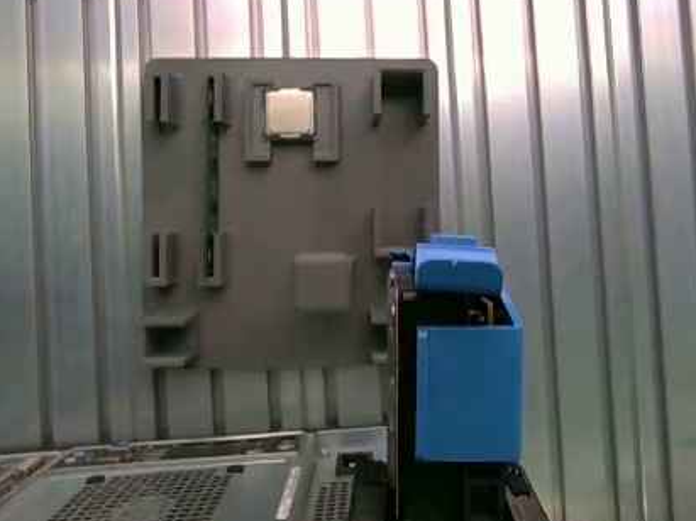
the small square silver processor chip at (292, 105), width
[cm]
3.2

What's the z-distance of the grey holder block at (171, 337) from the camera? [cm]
43.8

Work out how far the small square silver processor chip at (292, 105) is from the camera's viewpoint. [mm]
455

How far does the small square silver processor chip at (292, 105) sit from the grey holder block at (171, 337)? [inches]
6.8

